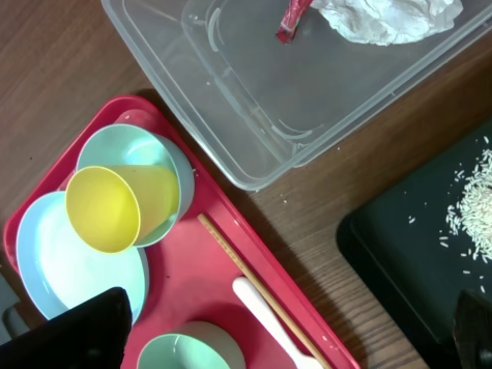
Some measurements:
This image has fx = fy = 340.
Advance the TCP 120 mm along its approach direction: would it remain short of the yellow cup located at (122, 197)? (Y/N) Y.
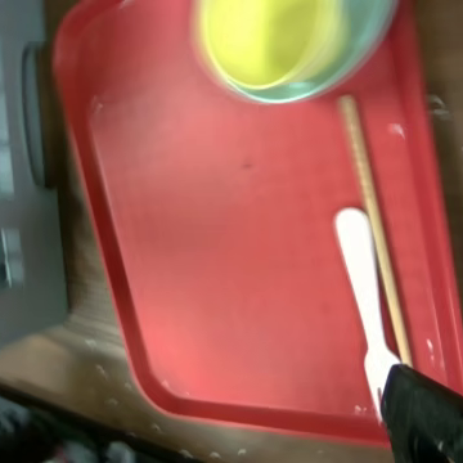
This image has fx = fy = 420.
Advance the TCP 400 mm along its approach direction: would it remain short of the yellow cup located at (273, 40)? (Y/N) N.
